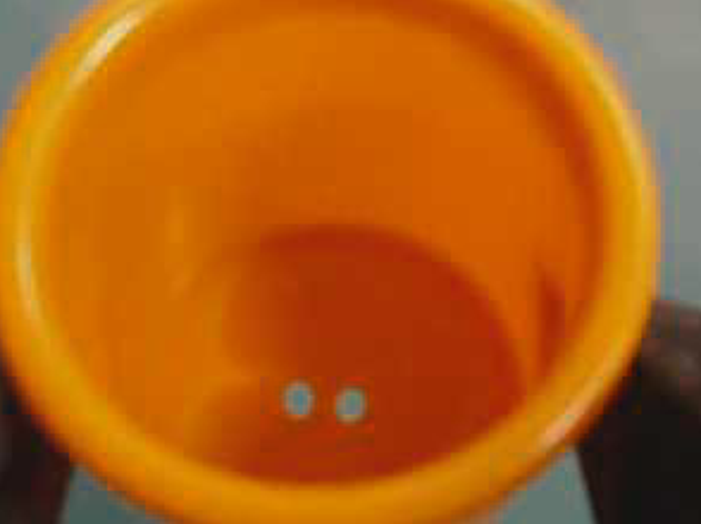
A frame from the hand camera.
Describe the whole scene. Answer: An orange container with a thick, glossy rim fills most of the view, and its open end faces the camera. Two small pale round spots show inside it, low down. Dark, blurry shapes sit at the lower left and right edges, against a plain grey background.
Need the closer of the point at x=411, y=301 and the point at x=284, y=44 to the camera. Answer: The point at x=284, y=44
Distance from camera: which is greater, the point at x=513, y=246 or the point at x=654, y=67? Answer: The point at x=654, y=67
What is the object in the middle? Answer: It is an orange cup-like container seen from its open end.
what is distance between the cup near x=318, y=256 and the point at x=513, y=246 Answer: ~2.3 centimetres
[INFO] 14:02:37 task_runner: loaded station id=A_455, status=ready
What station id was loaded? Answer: A_455
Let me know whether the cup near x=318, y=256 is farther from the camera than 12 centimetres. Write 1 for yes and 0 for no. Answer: 1
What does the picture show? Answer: It shows a close-up look into an orange, round-rimmed container with two small pale spots near the bottom.
